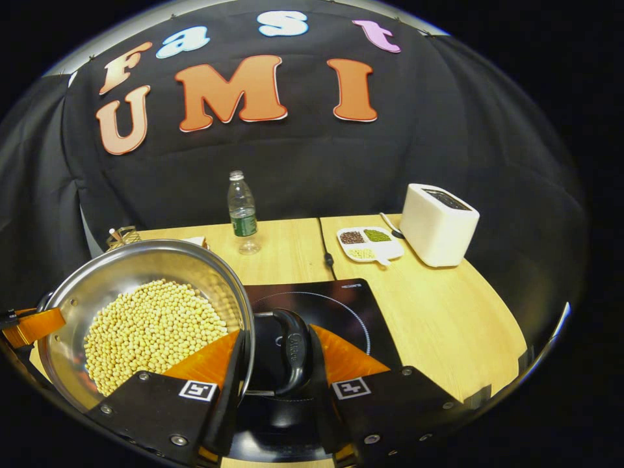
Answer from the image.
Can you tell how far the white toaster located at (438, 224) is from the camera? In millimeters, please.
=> 402 millimeters
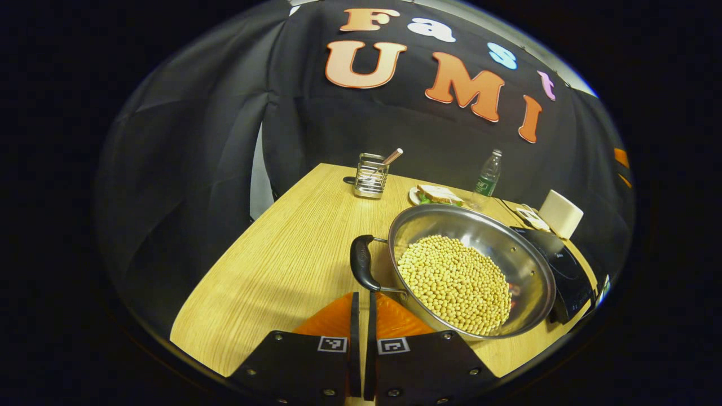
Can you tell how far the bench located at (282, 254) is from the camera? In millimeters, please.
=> 216 millimeters
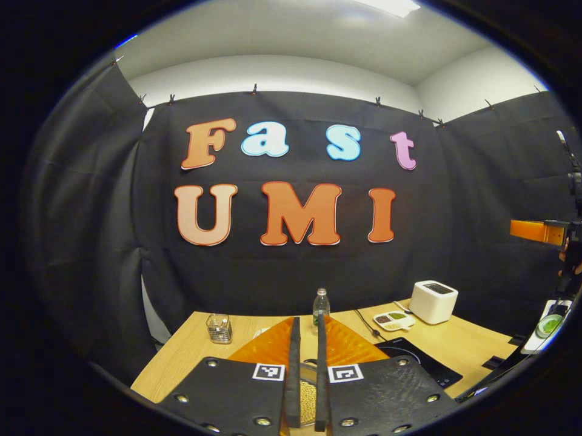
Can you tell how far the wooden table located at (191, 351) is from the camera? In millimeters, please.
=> 410 millimeters
